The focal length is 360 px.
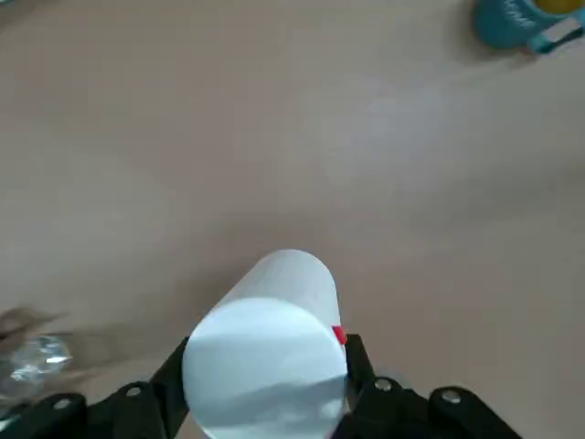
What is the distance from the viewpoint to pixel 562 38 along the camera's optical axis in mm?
387

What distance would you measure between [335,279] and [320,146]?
173 mm

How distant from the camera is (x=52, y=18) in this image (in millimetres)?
437

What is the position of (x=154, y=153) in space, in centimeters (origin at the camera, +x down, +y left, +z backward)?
(-8.7, 17.8, -45.3)

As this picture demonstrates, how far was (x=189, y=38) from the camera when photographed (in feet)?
1.430

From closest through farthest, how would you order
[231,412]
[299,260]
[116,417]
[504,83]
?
[116,417] → [231,412] → [299,260] → [504,83]

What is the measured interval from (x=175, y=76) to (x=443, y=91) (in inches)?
13.19

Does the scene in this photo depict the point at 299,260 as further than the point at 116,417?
Yes

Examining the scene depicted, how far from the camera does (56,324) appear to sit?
1.588 ft

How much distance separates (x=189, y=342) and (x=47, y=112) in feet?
1.546

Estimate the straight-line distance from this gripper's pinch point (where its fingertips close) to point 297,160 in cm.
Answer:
32.2

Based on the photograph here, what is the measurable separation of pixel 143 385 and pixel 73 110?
45.8cm

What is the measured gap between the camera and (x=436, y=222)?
454 millimetres

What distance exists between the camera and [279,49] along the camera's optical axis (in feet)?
1.425

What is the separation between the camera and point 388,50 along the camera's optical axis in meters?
0.431

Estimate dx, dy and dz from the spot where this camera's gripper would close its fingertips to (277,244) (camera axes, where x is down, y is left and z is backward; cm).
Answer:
(-2.4, 1.3, -30.7)

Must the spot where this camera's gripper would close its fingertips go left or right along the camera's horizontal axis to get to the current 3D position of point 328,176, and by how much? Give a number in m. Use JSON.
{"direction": "right", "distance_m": 0.053}

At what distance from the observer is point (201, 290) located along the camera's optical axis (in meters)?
0.473

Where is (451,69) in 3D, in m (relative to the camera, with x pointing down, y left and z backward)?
(-0.187, -0.193, -0.431)

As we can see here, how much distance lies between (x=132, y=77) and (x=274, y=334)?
1.445ft

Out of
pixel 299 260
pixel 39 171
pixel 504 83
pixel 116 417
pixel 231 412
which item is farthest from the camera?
pixel 39 171

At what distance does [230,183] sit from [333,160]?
134 mm

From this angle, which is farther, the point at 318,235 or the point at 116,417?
the point at 318,235

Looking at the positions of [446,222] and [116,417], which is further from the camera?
[446,222]

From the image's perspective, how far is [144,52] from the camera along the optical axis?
439mm

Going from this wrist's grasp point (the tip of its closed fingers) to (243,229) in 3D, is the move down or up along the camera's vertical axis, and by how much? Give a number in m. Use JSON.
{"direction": "up", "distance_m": 0.044}

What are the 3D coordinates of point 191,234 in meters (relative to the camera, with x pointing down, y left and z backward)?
(0.018, 0.134, -0.464)
